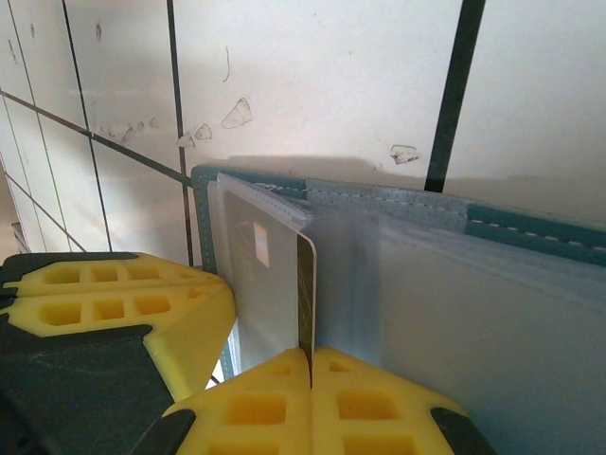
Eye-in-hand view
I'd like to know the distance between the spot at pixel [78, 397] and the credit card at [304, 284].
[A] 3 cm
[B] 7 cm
B
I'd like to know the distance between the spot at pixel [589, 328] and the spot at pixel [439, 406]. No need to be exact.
3 cm
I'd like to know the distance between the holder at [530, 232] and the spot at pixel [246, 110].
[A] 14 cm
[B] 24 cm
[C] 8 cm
C
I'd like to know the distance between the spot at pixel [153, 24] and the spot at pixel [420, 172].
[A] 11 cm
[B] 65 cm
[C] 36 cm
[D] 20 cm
A
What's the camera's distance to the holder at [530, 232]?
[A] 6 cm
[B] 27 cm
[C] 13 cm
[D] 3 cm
A
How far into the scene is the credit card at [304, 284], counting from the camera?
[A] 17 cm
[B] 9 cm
B
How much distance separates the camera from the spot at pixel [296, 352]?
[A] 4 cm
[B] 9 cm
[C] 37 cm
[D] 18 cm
B
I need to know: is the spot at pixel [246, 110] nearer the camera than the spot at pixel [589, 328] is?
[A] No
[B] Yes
A
